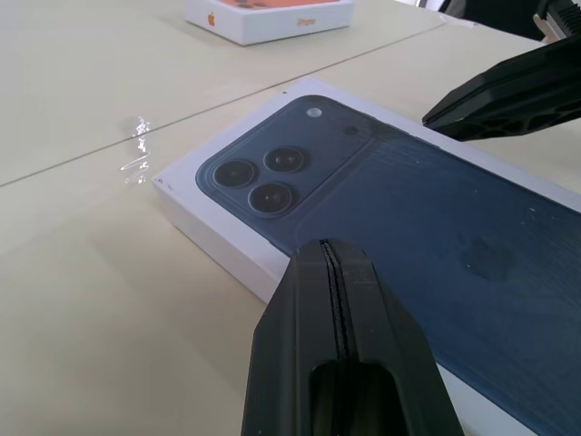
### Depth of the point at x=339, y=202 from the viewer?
about 12 cm

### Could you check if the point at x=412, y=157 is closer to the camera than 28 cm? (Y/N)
Y

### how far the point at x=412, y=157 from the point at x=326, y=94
about 5 cm

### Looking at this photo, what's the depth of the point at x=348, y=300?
about 7 cm

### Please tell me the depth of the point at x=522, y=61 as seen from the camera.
about 15 cm

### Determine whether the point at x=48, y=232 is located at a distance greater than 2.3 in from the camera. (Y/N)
Y

